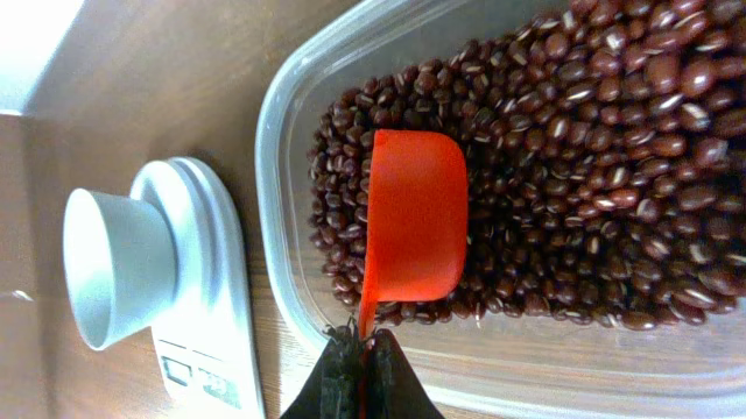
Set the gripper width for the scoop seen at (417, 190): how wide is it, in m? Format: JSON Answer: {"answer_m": 0.028}
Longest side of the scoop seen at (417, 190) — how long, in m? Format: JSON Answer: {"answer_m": 0.051}
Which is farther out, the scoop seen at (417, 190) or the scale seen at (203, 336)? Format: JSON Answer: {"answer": "scale"}
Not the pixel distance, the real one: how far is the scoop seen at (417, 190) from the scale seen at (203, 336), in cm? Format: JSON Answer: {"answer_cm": 26.3}
